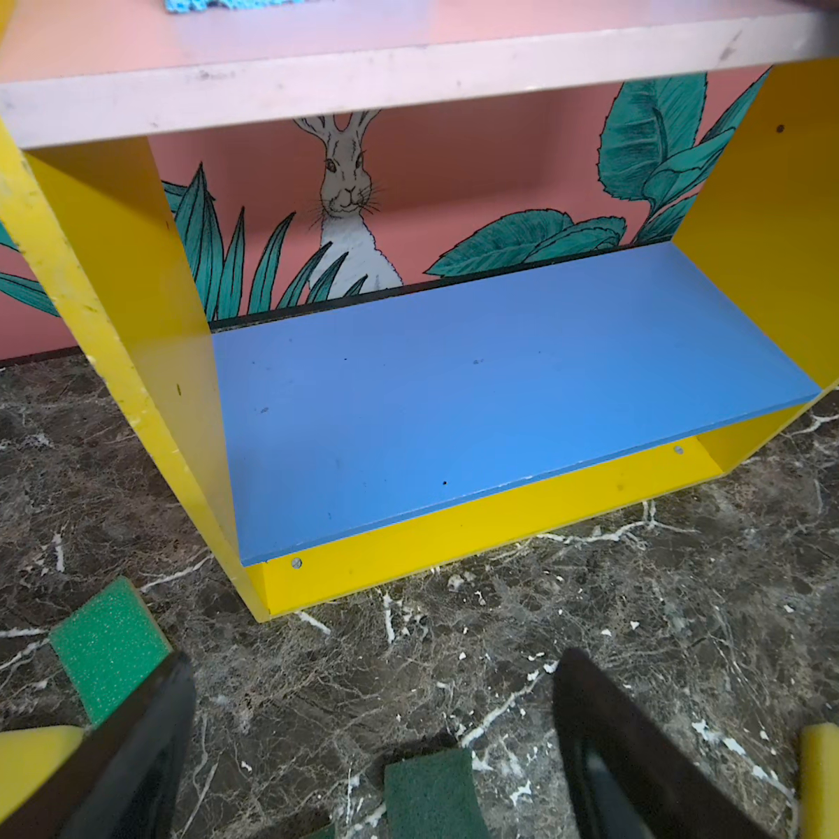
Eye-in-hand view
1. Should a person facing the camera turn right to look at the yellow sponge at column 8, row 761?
Yes.
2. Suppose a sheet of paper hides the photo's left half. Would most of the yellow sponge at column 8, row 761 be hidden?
Yes.
